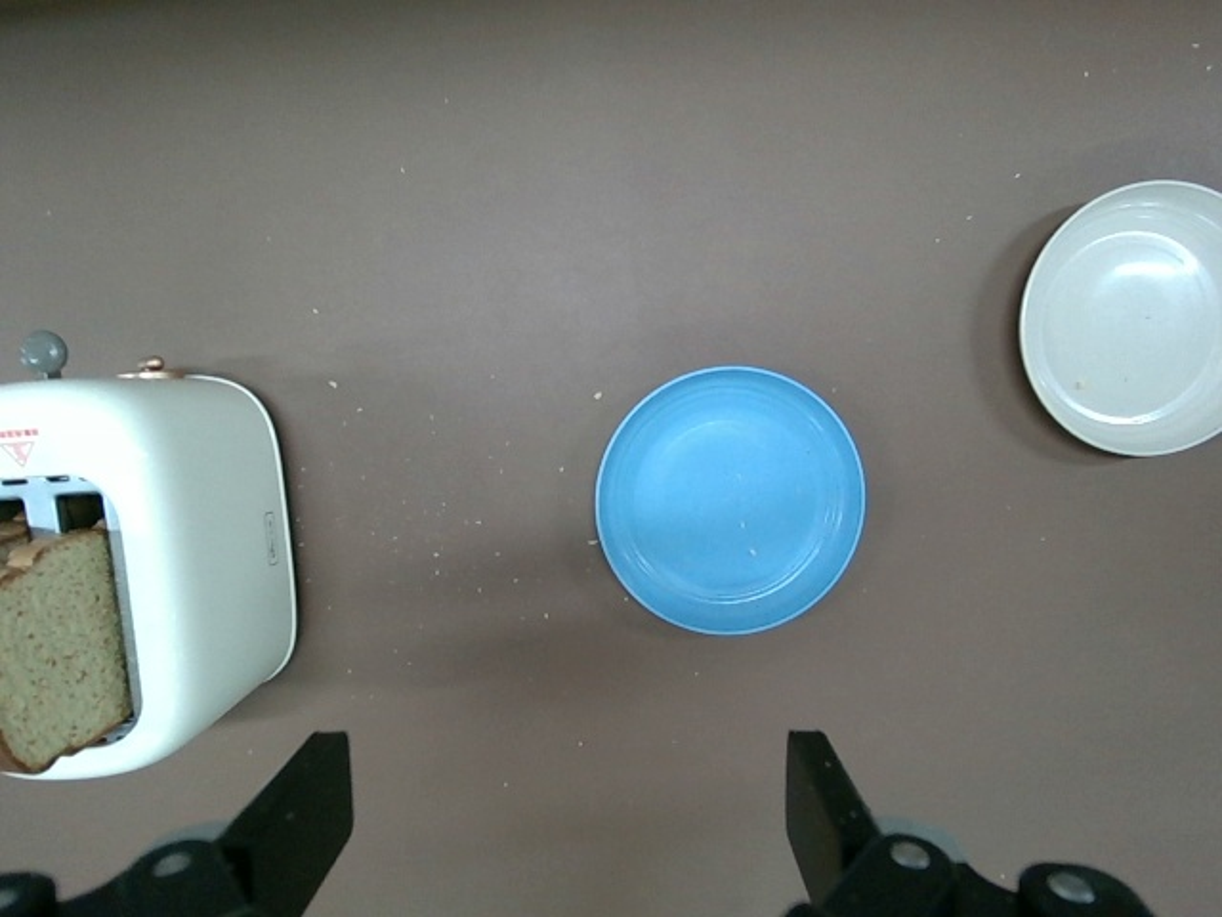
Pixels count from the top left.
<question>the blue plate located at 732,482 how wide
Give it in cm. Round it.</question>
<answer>I'd put it at 20 centimetres.</answer>
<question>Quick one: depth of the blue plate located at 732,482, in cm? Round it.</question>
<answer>56 centimetres or so.</answer>
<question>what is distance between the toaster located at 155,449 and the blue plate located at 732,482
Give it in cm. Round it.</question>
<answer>37 centimetres or so.</answer>
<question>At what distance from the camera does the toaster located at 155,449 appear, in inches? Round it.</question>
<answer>Its depth is about 16 inches.</answer>
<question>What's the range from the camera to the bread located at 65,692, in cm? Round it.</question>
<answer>37 centimetres from the camera.</answer>
